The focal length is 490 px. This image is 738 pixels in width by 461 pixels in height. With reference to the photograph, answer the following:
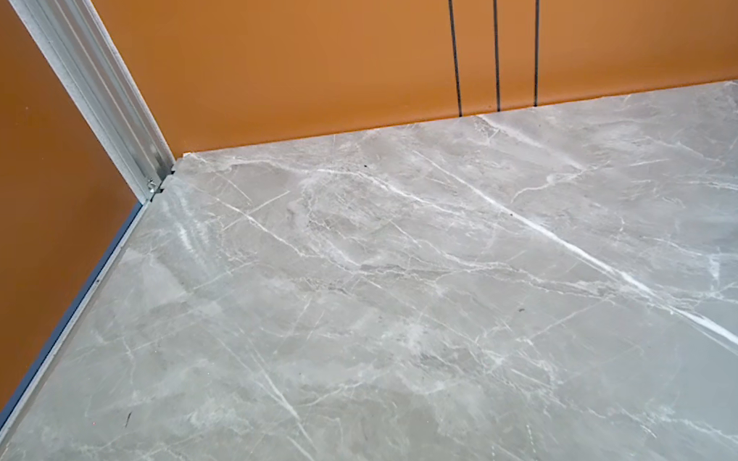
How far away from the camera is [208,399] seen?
296mm

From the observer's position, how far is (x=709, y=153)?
0.35 meters

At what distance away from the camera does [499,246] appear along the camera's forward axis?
33.1 centimetres

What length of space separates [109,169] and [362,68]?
27.4cm

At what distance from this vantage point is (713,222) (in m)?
0.30

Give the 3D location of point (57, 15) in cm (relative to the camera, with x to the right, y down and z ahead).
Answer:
(-27.0, -17.4, 44.8)

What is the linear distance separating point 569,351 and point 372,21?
12.49 inches

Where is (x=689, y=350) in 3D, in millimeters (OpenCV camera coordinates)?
(170, 60, 247)

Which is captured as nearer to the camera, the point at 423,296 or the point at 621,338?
the point at 621,338

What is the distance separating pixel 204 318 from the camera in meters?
0.34

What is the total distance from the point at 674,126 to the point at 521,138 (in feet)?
0.39

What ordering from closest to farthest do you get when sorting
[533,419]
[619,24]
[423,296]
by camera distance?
[533,419] → [423,296] → [619,24]

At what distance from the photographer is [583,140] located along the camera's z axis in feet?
1.29

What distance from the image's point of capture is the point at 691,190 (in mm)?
327

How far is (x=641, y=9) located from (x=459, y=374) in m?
0.34

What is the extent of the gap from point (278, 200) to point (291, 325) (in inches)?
5.34

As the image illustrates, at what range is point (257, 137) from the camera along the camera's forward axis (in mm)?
533

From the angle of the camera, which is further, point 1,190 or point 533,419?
point 1,190

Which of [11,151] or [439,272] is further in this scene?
[11,151]

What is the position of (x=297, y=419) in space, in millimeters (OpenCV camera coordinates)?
(-40, 100, 272)

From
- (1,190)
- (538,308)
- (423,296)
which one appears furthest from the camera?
(1,190)

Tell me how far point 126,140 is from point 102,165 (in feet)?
0.11

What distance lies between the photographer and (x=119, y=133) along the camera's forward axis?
0.51 metres
